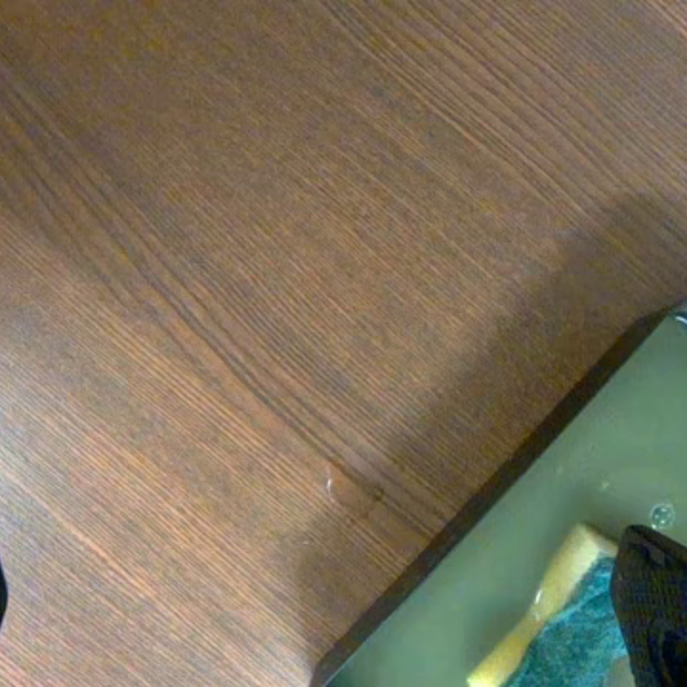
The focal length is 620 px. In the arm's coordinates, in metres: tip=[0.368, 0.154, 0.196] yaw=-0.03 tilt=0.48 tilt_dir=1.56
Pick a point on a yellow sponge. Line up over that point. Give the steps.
Yellow sponge: at (584, 546)
Going straight down, the gripper lands at: (314, 423)
Offset right in the image ≈ 0.130 m
Offset up in the image ≈ -0.056 m
Image right, in the arm's axes = (cos(yaw), sin(yaw)) = (cos(-0.03), sin(-0.03)) = (1.000, -0.030)
Image up, in the arm's axes = (-sin(yaw), cos(yaw)) = (0.030, 1.000)
Move = offset right × image right + offset up × image up = 0.130 × (1.000, -0.030) + (-0.056) × (0.030, 1.000) = (0.128, -0.060) m
Goal = tip + move = (0.368, 0.154) + (0.128, -0.060) = (0.496, 0.094) m
Length of the move = √(0.128² + (-0.060)²) = 0.141 m
Lined up to begin with (within 0.02 m)? 0.141 ≥ 0.02, so no
